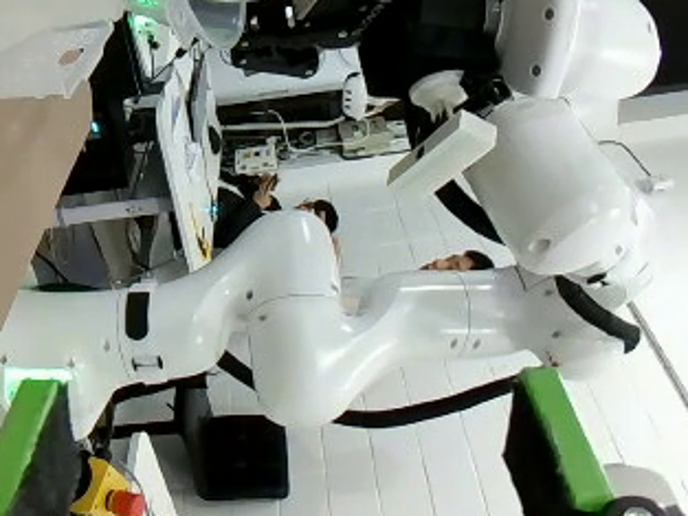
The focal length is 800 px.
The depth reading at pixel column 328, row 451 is 322 cm.
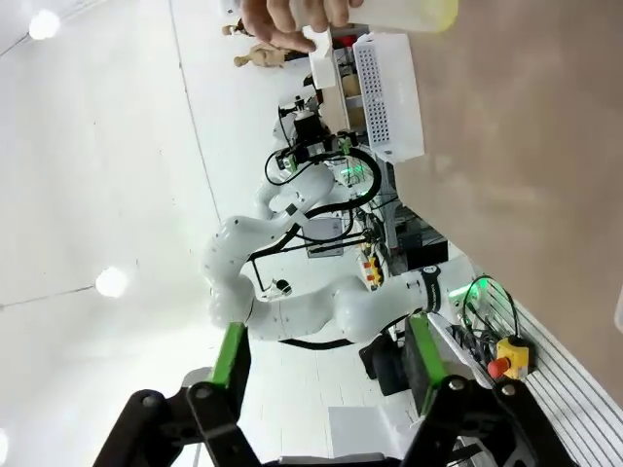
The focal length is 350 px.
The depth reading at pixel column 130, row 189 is 434 cm.
